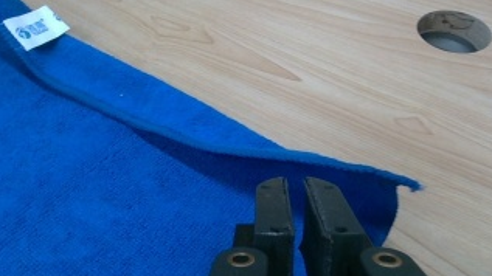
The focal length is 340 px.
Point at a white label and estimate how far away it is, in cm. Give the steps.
Pixel: (38, 27)
Edge pixels: (14, 36), (58, 16)
Span in the image = sqrt((58 - 14)**2 + (36 - 16)**2) = 48 px
Actual span ~ 3.2 cm
Distance from the camera = focal length * actual span / span in the image = 340 * 3.2 / 48 = 22.7 cm
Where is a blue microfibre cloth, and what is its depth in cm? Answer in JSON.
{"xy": [101, 174], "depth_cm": 18.1}
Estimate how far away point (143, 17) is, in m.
0.257
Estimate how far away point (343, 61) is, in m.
0.222
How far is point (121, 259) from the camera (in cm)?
15.5
